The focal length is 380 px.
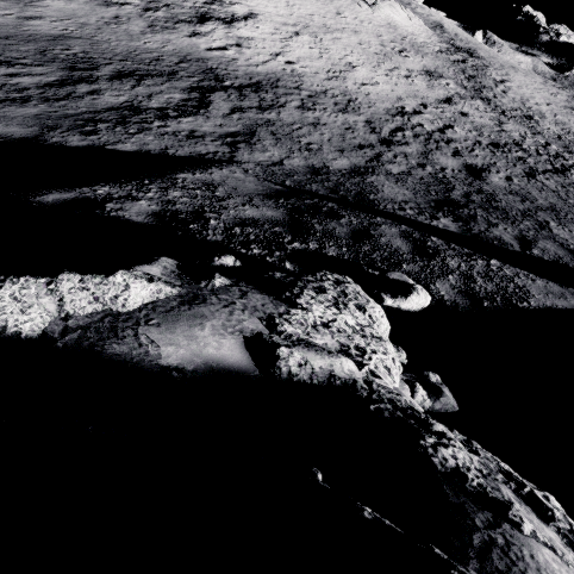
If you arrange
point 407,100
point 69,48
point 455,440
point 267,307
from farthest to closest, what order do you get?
point 407,100
point 69,48
point 267,307
point 455,440

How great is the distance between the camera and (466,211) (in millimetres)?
9133

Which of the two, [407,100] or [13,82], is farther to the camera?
[407,100]

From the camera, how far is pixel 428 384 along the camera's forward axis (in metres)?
2.90

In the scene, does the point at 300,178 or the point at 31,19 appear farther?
the point at 31,19

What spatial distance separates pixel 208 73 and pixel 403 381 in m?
15.3

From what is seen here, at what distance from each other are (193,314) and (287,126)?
446 inches

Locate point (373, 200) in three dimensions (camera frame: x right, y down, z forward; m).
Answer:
(1.86, -1.87, 8.25)

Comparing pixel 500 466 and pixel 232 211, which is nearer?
pixel 500 466

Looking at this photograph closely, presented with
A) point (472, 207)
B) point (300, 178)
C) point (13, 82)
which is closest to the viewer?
point (300, 178)

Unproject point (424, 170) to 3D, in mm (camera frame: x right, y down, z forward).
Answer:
(4221, -3568, 11729)

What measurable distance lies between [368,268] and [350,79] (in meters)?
18.2

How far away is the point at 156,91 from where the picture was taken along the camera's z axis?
12024mm

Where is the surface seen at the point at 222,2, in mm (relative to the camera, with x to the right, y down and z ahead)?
(-3800, -16582, 22174)

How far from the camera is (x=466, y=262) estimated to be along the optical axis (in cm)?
636

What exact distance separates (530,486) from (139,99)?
41.7 feet

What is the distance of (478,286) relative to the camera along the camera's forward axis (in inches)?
222

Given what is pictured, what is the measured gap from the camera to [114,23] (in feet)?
53.0

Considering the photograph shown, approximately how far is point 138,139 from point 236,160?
2.28 meters

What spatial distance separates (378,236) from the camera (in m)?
6.47

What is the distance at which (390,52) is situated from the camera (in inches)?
1062

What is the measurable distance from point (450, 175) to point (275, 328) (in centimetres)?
1149

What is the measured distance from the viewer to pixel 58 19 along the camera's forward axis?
15.0 m
